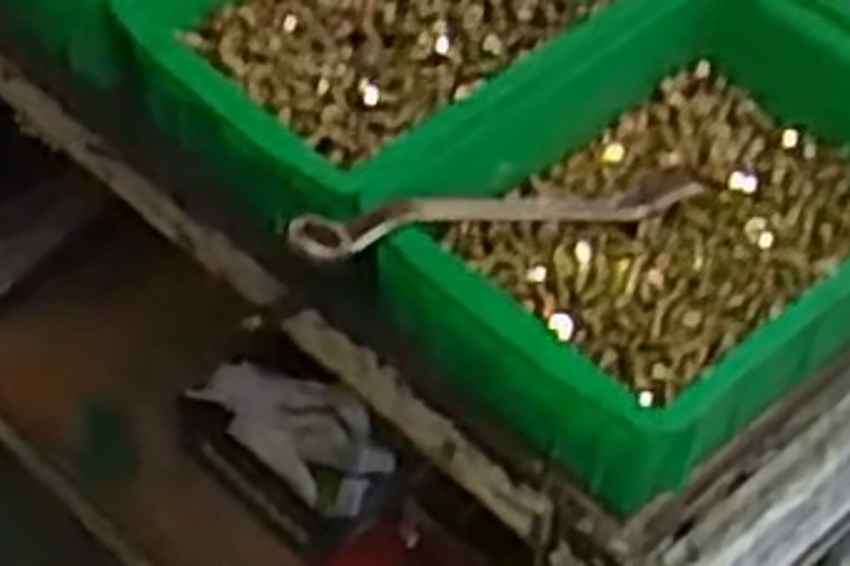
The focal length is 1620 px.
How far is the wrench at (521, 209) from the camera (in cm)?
72.3
